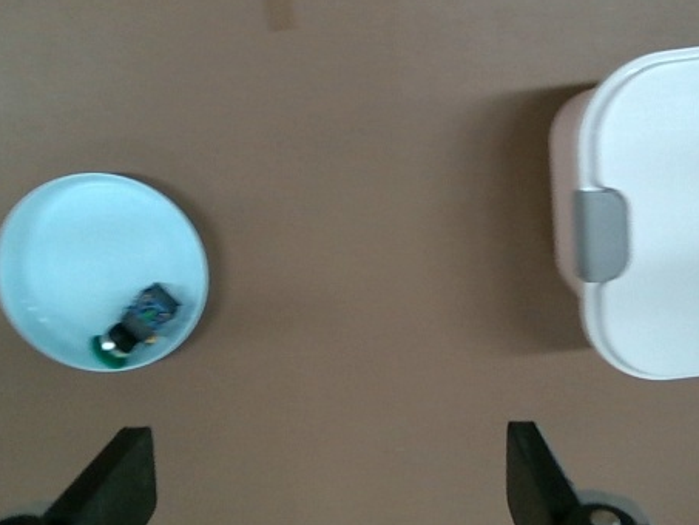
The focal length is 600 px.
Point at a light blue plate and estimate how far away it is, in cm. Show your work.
Position in the image: (91, 238)
Endpoints: (100, 173), (100, 369)
Size in the image = 369 - 173 = 196 px
Real size ≈ 18.1 cm
Depth = focal length × real size / size in the image = 600 × 18.1 / 196 = 55.4 cm
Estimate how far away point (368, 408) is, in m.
0.590
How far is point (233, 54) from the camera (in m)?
0.525
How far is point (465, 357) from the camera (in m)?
0.586
